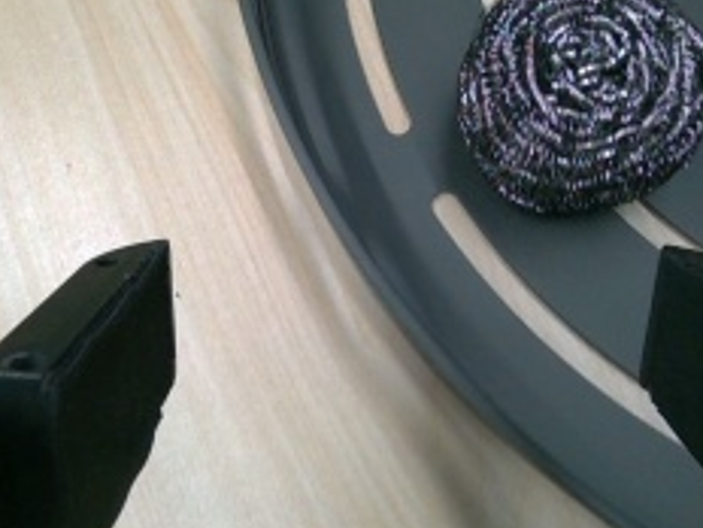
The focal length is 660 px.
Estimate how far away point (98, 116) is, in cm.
20.0
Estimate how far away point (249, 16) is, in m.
0.198
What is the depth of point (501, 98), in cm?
15.6
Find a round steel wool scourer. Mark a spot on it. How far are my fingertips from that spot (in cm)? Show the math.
Where the fingertips would meet: at (396, 268), depth ~ 11.2 cm
Round steel wool scourer: at (589, 92), depth ~ 14.9 cm
Ahead = object depth - fingertip depth = 14.9 - 11.2 = 3.7 cm
Right of the fingertips ~ 4.7 cm
Down from the fingertips ~ -3.8 cm
Straight-line distance = sqrt(ahead**2 + right**2 + down**2) = sqrt(3.7**2 + 4.7**2 + (-3.8)**2) = 7.1 cm
